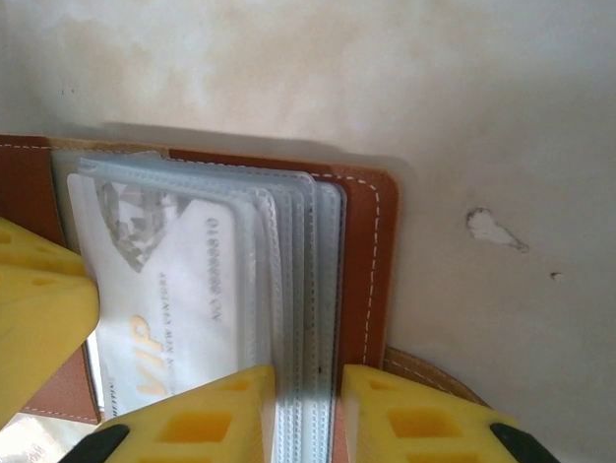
The camera's distance to the spot at pixel (388, 142) comes out to 7.6 centimeters.
The distance between the lens and the spot at pixel (316, 351) is 8.8 centimeters.
The nearer to the camera, of the spot at pixel (321, 216) and the spot at pixel (16, 225), is the spot at pixel (321, 216).
Seen from the camera, the spot at pixel (266, 144) lies at a depth of 8.8 centimeters.
Comparing the spot at pixel (87, 233) and the spot at pixel (605, 416), the more distant object is the spot at pixel (87, 233).
